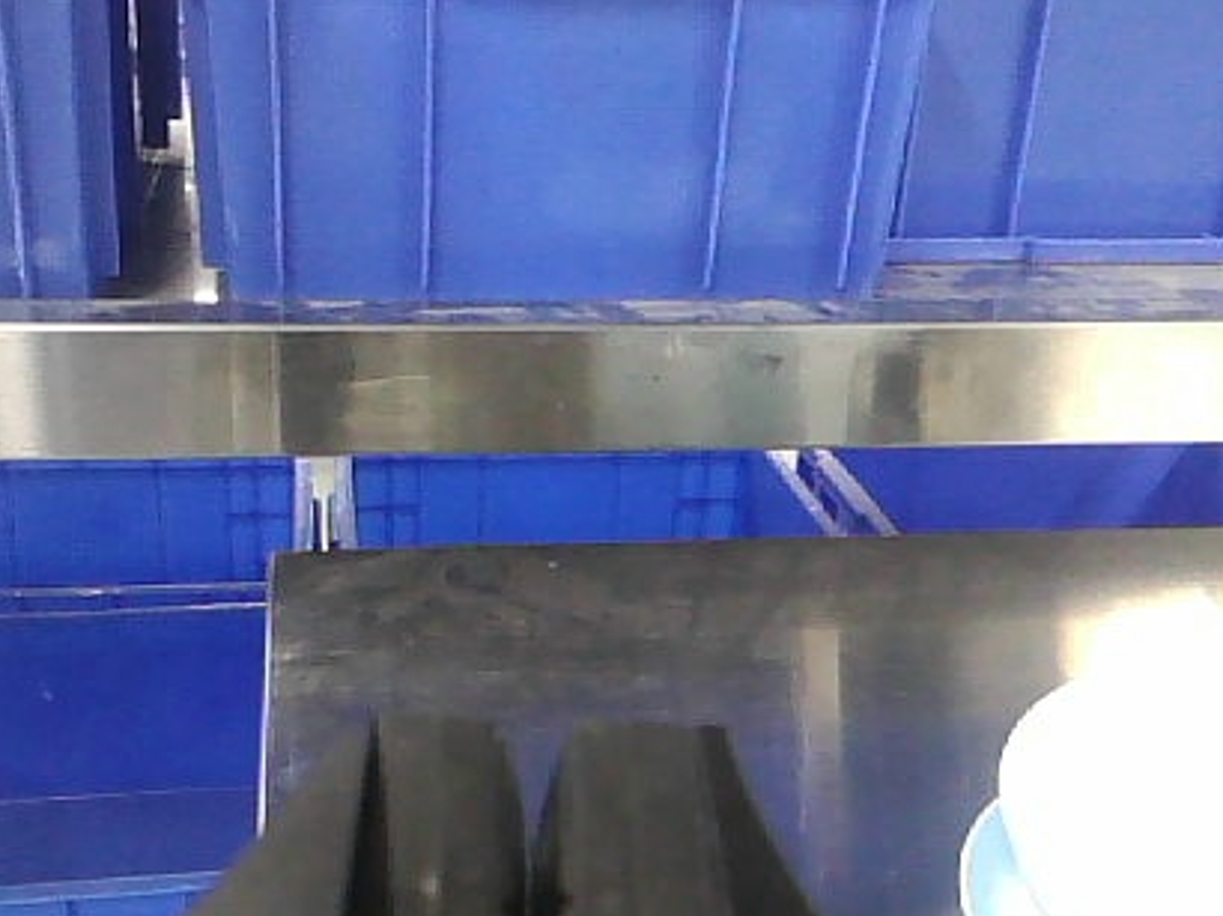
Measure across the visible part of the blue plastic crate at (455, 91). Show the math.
True size ≈ 32.1 cm
Edge pixels: (191, 86), (910, 101)
Size in pixels = √((910 − 191)² + (101 − 86)²) = 719 px
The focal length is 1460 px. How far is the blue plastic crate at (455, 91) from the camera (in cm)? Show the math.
Depth = focal length × true size ÷ size in pixels = 1460 × 32.1 ÷ 719 = 65.2 cm
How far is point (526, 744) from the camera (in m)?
0.510
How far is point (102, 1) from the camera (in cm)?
61.0
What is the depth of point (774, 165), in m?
0.673
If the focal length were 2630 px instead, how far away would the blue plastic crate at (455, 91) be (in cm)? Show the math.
Depth = focal length × true size ÷ size in pixels = 2630 × 32.1 ÷ 719 = 117.4 cm
